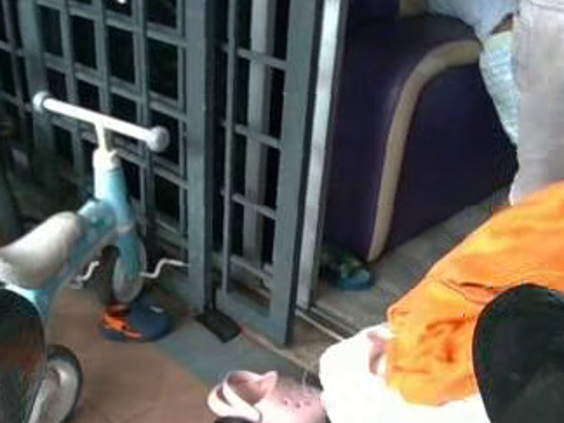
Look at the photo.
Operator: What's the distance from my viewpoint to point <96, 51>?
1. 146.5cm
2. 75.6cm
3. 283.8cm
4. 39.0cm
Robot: 1.
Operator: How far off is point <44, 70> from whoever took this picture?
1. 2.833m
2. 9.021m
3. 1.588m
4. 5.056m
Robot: 3.
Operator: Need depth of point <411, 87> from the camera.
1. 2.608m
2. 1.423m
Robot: 2.
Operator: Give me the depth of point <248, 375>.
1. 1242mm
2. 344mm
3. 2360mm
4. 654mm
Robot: 1.
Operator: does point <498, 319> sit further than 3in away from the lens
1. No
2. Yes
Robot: 2.
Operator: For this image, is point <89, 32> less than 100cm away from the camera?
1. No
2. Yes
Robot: 1.
